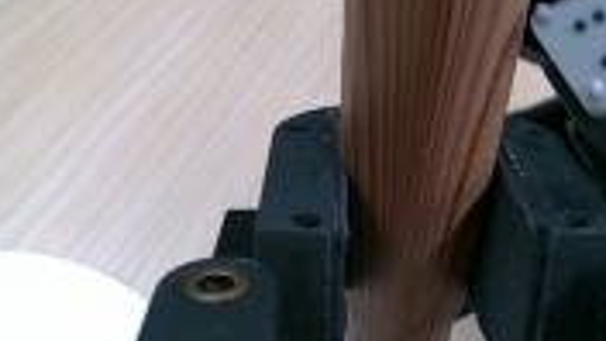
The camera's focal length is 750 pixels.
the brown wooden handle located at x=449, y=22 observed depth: 0.077 m.
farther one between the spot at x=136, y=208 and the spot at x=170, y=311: The spot at x=136, y=208.
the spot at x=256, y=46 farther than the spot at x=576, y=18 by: 0.246 m.
